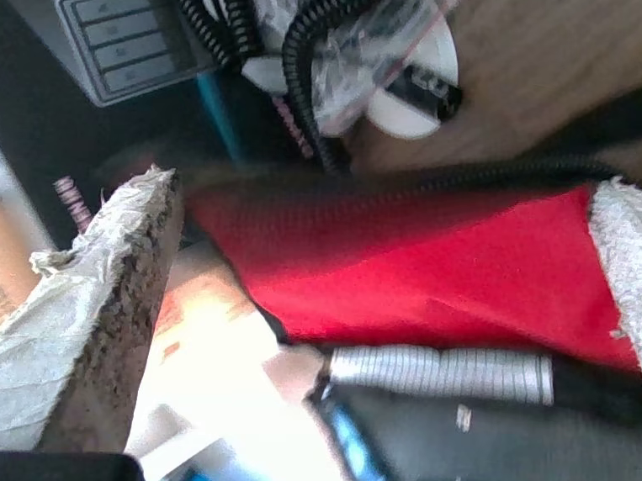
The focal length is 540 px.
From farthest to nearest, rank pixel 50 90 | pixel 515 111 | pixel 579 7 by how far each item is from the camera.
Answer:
1. pixel 50 90
2. pixel 515 111
3. pixel 579 7

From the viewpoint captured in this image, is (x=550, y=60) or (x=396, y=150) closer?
(x=550, y=60)

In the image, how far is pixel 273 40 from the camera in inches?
16.83

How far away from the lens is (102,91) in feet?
1.380

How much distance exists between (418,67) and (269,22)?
130 mm

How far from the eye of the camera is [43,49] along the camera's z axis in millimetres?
412

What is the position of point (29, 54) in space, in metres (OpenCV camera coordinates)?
(-0.218, -0.140, 0.409)

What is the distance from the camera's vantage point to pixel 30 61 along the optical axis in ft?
1.341

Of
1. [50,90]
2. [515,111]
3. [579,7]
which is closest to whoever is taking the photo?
[579,7]

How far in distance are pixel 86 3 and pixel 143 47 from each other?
5.1 centimetres

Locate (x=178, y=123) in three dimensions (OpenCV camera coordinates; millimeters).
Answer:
(-115, -95, 440)

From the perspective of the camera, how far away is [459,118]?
14.94 inches

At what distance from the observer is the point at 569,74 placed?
0.304 metres

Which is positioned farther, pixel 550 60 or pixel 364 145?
pixel 364 145

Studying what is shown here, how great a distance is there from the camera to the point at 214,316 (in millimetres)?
678

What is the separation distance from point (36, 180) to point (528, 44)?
349 millimetres

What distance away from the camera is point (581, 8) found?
282mm

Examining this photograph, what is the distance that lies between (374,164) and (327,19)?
0.137 m

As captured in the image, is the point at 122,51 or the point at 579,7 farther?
the point at 122,51

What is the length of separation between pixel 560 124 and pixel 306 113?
201 mm

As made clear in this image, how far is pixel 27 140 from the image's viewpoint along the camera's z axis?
403 mm

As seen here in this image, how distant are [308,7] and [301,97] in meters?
0.073

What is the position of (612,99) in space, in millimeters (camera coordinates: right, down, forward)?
(161, -78, 291)
